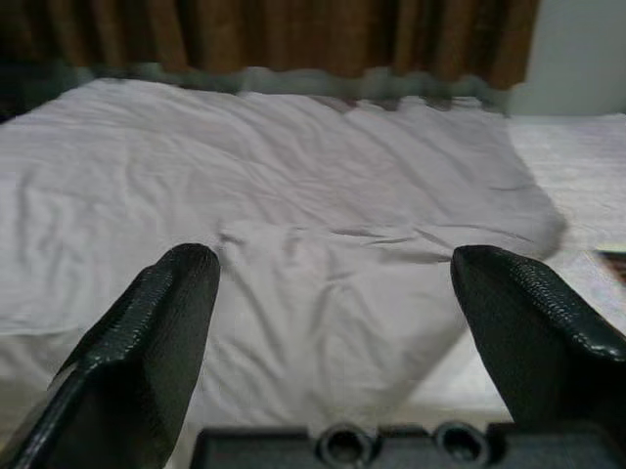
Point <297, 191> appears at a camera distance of 76.3 cm.
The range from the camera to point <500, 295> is 8.0 cm.
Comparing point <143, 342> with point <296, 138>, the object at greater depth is point <296, 138>.
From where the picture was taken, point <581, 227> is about 68.1 cm away.
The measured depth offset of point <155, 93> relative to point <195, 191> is 40.7 cm.
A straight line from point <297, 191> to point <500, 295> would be 69.2 cm long.
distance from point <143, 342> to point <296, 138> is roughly 93.8 cm
